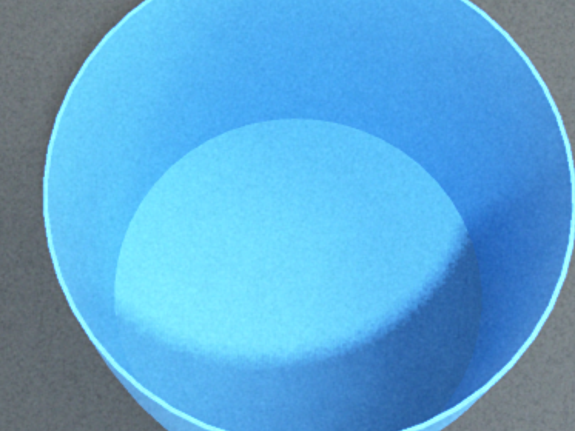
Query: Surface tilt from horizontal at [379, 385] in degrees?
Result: 0
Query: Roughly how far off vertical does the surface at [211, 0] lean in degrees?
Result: 0
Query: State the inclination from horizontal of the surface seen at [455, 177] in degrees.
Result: 84
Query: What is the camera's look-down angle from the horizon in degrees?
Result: 71
